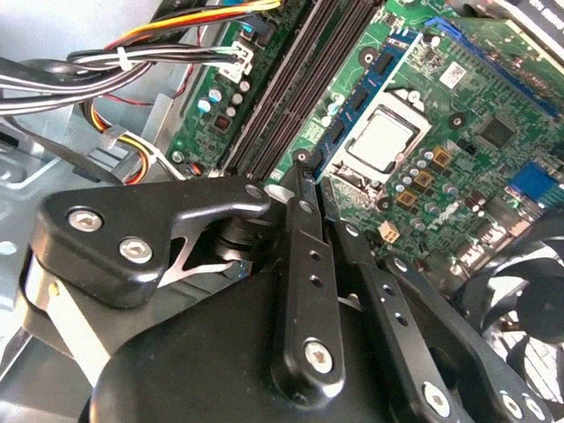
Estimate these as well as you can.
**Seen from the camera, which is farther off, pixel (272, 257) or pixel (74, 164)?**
The farther one is pixel (74, 164).

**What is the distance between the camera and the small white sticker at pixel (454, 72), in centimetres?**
The depth is 21.3 centimetres.

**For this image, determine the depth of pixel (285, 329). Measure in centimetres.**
Close to 7.0 centimetres.

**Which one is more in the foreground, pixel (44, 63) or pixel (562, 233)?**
Pixel (44, 63) is closer.

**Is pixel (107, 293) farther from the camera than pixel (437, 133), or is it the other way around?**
Pixel (437, 133) is farther.

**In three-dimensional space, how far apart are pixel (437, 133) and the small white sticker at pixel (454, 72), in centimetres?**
It's about 3.9 centimetres.

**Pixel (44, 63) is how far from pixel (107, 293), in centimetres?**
roughly 12.9 centimetres

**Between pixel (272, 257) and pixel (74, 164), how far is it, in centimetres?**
It comes to 12.4 centimetres.

